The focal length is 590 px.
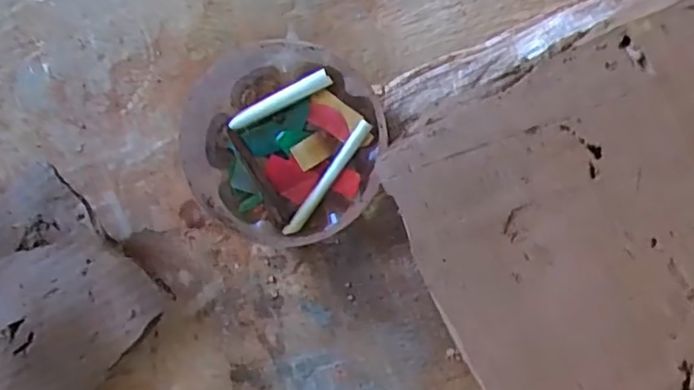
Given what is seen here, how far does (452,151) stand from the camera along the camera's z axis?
13.27 inches

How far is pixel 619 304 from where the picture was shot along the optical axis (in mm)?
321

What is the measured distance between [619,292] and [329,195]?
471 mm

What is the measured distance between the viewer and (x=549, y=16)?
0.764 m

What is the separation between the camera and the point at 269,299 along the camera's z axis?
793mm

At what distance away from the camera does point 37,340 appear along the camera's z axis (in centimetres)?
74.8

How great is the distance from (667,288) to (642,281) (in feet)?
0.042

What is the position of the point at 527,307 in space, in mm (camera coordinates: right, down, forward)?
(100, 63, 330)

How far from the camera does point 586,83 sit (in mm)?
325

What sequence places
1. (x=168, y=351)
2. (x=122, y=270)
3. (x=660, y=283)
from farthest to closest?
1. (x=168, y=351)
2. (x=122, y=270)
3. (x=660, y=283)

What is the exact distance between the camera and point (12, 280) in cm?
72.4

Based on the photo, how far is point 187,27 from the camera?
2.641 feet

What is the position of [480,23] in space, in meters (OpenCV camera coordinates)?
(0.175, -0.224, 0.776)

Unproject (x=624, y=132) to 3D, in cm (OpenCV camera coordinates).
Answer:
(15.0, -3.4, 32.2)

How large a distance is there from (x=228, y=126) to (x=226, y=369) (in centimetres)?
32.7

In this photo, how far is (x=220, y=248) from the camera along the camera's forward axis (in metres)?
0.798

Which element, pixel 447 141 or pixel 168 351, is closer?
pixel 447 141

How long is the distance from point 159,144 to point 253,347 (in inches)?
11.87

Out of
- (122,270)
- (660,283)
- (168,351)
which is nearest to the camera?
(660,283)

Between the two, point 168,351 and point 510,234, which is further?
point 168,351

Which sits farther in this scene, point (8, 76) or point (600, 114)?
point (8, 76)

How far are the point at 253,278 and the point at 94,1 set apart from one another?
0.429 meters

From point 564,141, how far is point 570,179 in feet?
0.070
